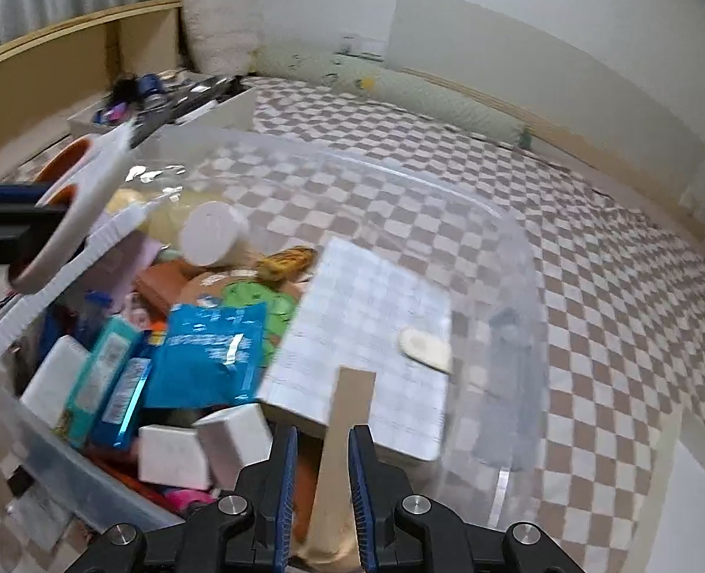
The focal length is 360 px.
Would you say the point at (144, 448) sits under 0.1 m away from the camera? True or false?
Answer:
false
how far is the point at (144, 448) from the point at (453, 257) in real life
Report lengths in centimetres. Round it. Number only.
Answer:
24
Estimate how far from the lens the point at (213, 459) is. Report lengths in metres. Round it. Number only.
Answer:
0.15
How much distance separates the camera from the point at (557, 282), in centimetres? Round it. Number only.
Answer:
54
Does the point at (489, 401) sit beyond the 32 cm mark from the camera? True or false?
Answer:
false
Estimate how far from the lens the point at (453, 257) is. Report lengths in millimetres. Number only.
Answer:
263
